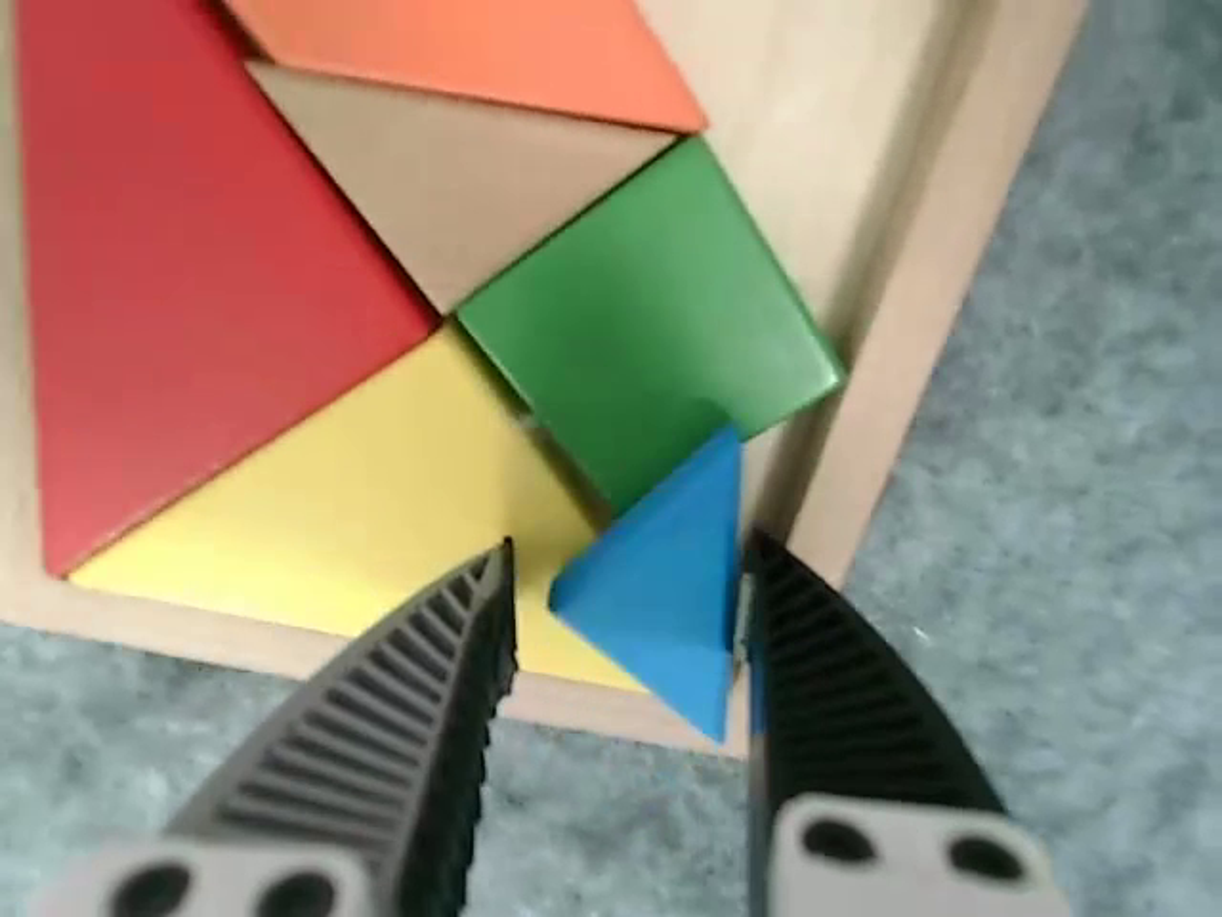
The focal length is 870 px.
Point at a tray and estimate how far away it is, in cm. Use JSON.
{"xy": [917, 325], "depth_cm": 9.9}
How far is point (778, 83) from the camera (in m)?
0.089
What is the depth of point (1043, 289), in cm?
10.4
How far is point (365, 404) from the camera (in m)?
0.103
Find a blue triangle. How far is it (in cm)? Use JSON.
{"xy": [659, 575], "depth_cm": 10.3}
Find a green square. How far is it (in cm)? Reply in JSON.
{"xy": [638, 318], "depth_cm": 9.7}
